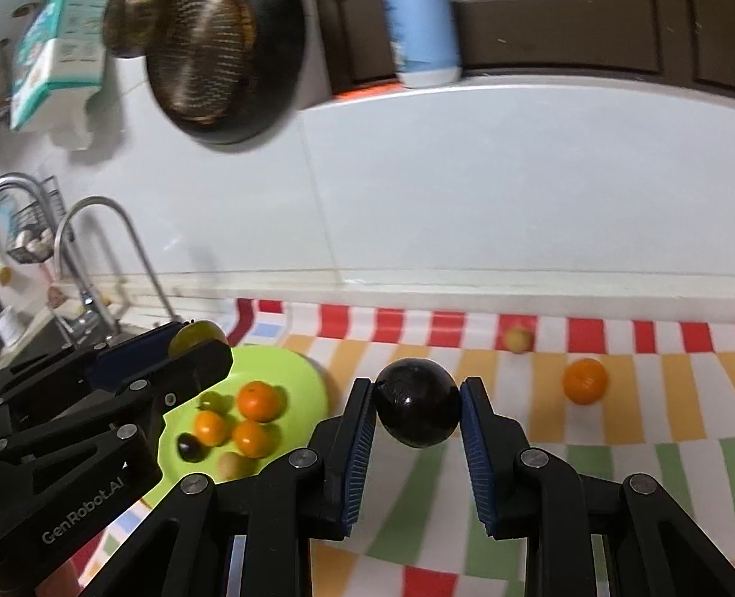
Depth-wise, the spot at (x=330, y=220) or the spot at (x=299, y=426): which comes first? spot at (x=299, y=426)
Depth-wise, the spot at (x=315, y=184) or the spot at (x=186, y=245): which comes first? spot at (x=315, y=184)
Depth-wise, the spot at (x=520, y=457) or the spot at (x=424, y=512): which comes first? spot at (x=520, y=457)
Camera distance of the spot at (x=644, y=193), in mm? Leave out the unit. 261
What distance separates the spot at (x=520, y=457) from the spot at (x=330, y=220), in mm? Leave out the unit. 356
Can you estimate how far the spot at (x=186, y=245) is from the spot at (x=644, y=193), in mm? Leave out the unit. 587
